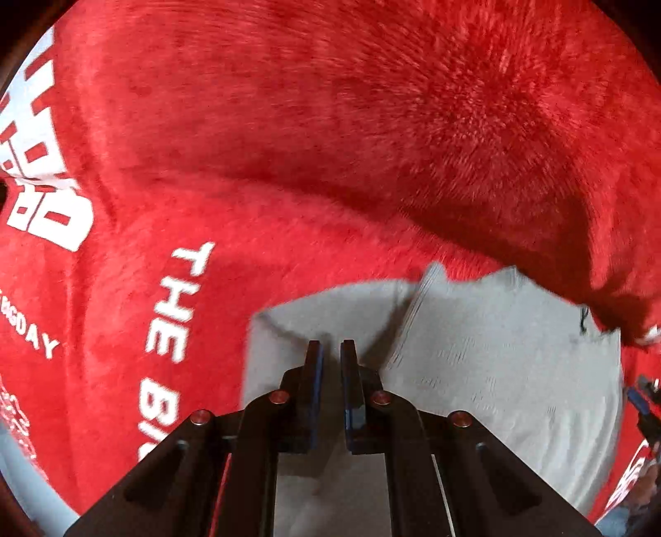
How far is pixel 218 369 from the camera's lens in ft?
0.483

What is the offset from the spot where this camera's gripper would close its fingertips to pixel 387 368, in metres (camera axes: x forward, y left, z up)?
(0.005, -0.031, -0.014)

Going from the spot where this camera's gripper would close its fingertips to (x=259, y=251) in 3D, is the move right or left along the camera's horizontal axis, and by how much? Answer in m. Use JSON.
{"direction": "left", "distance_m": 0.049}

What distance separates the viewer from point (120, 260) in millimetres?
160

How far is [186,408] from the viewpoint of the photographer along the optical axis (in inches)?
5.45

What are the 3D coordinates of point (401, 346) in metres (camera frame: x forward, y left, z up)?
(0.140, -0.040, -0.038)

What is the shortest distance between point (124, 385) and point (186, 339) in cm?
7.4

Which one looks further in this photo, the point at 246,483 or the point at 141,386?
the point at 141,386

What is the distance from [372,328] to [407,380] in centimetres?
3.7

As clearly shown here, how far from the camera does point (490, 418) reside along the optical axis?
0.124m

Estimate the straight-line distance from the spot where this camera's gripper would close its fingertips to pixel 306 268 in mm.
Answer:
57

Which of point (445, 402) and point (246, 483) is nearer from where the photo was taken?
point (246, 483)

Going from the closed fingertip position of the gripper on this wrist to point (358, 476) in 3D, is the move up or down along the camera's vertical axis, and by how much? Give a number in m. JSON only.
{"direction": "down", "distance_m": 0.077}

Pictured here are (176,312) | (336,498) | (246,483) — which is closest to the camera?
(246,483)

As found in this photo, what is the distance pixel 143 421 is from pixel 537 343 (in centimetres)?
30.7

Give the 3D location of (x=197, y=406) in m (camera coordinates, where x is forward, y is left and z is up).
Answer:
(0.139, 0.092, -0.085)

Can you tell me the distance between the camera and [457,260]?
0.172m

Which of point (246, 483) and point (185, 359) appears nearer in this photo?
point (246, 483)

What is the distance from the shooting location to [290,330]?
14.7 centimetres

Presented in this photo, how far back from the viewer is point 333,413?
12.5 centimetres

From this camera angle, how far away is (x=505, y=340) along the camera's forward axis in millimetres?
144

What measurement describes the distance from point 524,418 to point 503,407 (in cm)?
2.8

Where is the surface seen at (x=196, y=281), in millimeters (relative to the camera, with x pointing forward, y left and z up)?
(159, 95, 0)

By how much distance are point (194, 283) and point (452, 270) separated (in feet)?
0.602

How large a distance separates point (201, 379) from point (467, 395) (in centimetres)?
17.0

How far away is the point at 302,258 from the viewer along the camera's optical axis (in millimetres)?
166

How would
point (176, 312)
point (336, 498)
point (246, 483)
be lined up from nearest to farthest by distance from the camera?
point (246, 483) < point (336, 498) < point (176, 312)
